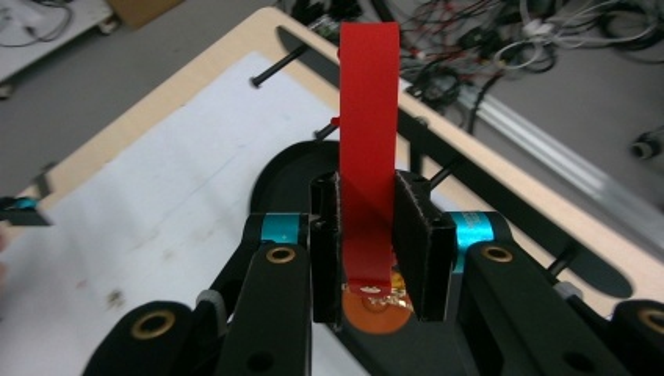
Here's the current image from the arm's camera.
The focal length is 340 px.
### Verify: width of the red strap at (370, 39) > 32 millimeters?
No

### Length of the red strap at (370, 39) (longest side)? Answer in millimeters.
I'd say 93 millimeters.

